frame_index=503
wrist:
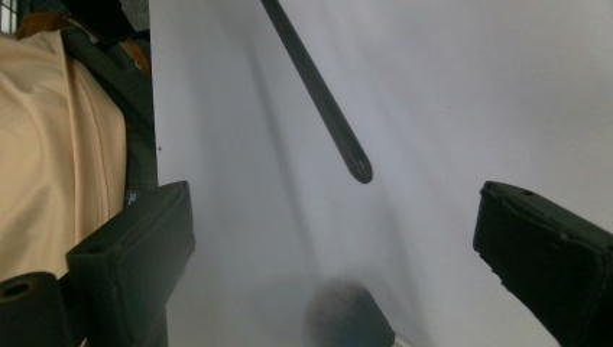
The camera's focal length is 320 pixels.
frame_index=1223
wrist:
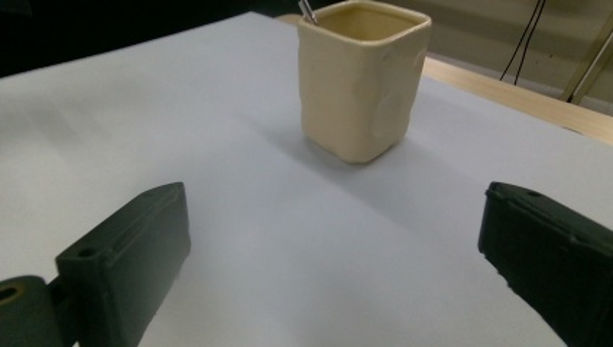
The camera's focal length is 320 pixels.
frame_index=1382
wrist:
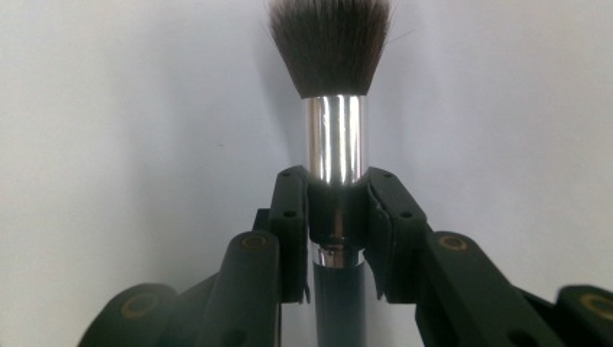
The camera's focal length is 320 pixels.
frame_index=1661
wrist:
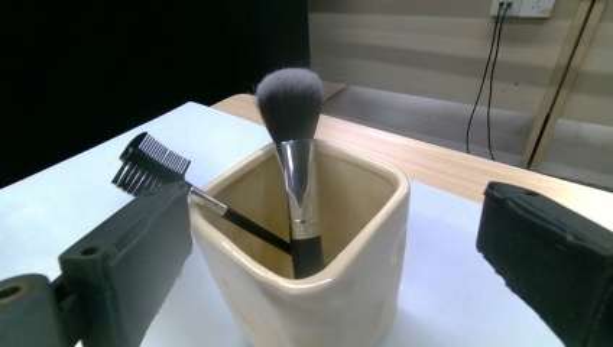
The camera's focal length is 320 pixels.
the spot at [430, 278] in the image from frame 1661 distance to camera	217 mm
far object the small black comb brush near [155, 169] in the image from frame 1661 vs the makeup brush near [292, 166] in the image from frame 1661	The makeup brush
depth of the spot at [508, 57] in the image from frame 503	174 mm
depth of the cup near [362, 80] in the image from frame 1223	214 mm
